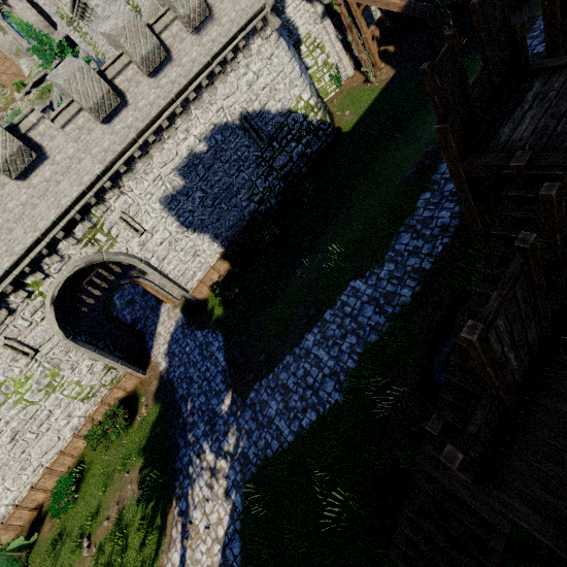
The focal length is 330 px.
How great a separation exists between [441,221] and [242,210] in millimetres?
12172

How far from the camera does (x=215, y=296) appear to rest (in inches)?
708

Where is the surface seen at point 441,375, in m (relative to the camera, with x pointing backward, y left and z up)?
(-8.05, -3.83, -2.21)

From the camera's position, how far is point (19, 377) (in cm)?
1567

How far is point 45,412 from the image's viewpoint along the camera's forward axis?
16.8m

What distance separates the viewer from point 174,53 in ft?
48.6

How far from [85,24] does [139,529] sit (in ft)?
120

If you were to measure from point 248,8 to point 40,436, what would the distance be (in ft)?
78.3

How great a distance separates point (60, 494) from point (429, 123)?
2475 cm

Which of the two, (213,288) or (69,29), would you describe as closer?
(213,288)

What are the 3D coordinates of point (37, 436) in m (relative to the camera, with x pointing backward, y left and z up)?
(-16.93, 12.14, -7.52)

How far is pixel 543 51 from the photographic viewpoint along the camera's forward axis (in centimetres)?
1045

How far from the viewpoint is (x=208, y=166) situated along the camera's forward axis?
1776 cm

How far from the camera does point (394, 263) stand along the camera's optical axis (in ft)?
36.8

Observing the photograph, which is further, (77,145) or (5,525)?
(5,525)

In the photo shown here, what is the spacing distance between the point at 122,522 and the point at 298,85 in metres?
23.3

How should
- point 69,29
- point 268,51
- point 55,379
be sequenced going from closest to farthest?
point 55,379 → point 268,51 → point 69,29

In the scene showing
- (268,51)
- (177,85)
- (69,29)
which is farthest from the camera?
(69,29)

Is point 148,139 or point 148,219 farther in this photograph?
point 148,219

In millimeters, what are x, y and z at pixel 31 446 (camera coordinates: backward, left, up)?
(-16912, 12410, -8003)

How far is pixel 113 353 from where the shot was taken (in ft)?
62.5

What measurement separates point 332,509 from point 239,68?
19.6 m

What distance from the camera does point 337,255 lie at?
13103 millimetres
